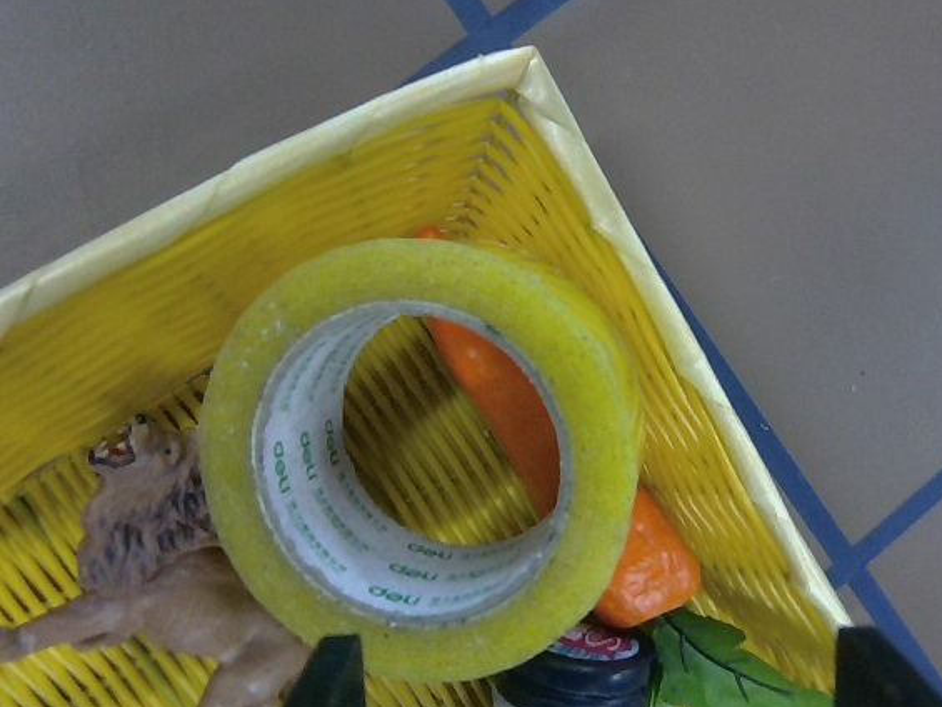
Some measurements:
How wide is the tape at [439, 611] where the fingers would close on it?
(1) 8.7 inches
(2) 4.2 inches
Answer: 2
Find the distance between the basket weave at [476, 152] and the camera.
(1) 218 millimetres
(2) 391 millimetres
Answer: 1
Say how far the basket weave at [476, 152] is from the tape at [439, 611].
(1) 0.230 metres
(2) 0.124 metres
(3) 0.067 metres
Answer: 2
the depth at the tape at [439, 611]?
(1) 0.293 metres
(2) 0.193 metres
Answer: 2
